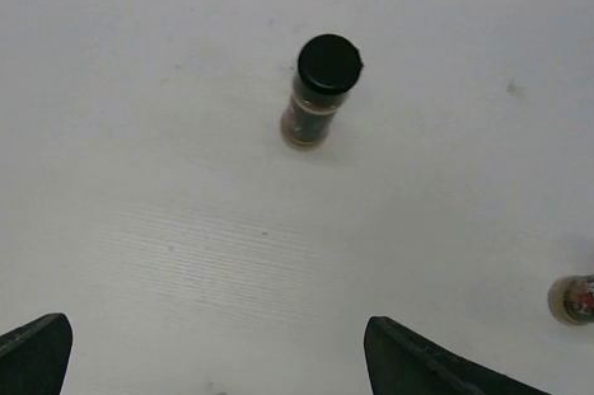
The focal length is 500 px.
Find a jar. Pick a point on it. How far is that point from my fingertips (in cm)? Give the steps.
Where the fingertips would meet: at (217, 324), depth ≈ 14.9 cm
Jar: at (331, 64), depth ≈ 31.5 cm
Forward = object depth - fingertip depth = 31.5 - 14.9 = 16.6 cm
Right of the fingertips ≈ 6.6 cm
Down from the fingertips ≈ -14.7 cm
Distance = √(forward² + right² + down²) = √(16.6² + 6.6² + (-14.7)²) = 23.1 cm
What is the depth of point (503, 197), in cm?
41.7
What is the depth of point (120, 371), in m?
0.382
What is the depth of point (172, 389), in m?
0.382
